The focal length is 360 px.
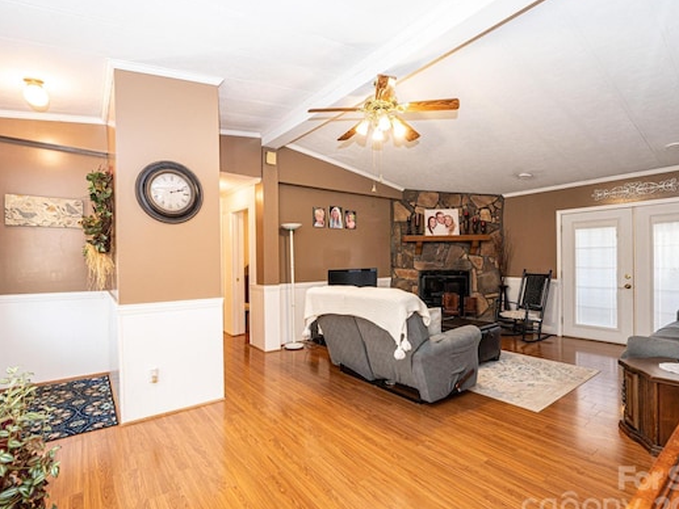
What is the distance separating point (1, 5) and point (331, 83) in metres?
2.30

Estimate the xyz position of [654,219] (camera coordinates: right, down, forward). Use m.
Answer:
(4.37, -0.48, 5.09)

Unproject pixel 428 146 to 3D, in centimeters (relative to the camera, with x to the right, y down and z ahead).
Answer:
(115, -140, 472)

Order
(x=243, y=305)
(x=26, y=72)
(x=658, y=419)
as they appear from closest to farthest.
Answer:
(x=658, y=419) → (x=26, y=72) → (x=243, y=305)

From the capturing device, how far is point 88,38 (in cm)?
257

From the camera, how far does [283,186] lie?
5315mm

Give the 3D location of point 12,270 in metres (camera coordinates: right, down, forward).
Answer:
(-3.40, 0.17, 3.67)

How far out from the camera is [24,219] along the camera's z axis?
3716 millimetres

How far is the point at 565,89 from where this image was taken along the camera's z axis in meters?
3.19

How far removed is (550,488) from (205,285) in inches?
113

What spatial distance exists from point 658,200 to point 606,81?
3074mm

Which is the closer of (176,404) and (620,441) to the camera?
(620,441)

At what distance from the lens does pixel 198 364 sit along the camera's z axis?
10.4 feet

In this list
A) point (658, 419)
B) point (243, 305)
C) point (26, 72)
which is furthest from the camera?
point (243, 305)

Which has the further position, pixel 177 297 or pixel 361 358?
pixel 361 358

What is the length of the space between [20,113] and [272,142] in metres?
2.61

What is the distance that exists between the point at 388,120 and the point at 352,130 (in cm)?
44

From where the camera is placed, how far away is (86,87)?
324 cm

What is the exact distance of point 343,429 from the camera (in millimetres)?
2703

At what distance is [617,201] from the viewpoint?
5.41 meters

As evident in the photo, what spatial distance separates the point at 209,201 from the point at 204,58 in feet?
3.75

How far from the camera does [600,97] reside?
3.27 meters
